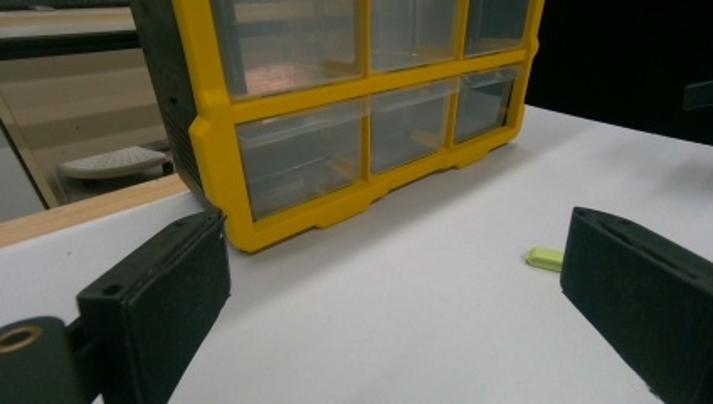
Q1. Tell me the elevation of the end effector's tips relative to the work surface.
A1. 12.5 cm

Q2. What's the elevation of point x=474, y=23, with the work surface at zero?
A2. 15.2 cm

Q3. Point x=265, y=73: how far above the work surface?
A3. 13.6 cm

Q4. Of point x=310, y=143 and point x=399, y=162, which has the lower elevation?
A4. Point x=399, y=162

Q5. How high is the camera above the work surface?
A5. 19.0 cm

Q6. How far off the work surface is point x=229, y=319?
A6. 0.0 cm

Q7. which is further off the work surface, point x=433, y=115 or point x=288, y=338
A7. Point x=433, y=115

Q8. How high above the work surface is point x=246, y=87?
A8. 13.0 cm

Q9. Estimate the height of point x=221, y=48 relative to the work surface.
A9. 15.5 cm

